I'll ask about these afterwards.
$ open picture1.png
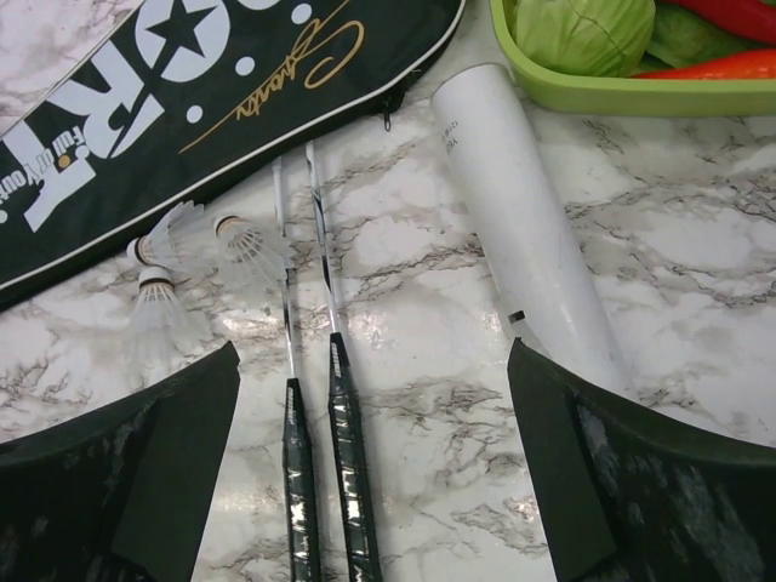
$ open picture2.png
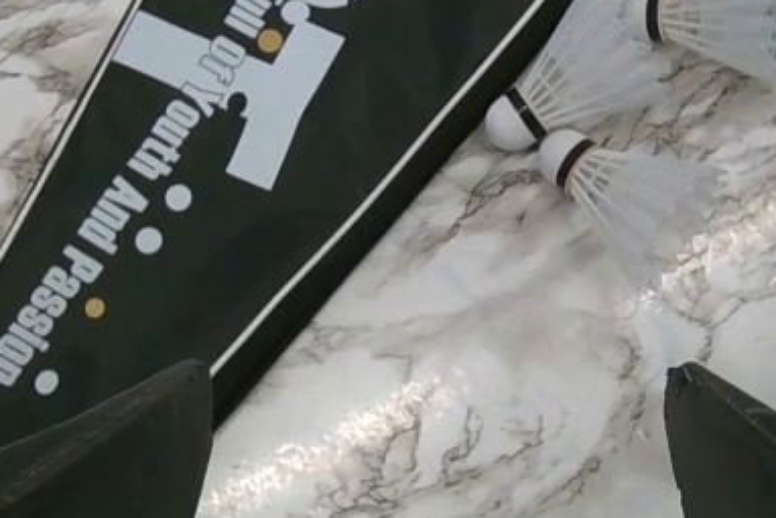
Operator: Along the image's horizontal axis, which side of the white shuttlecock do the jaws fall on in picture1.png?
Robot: Right
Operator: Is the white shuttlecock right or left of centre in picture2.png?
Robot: Right
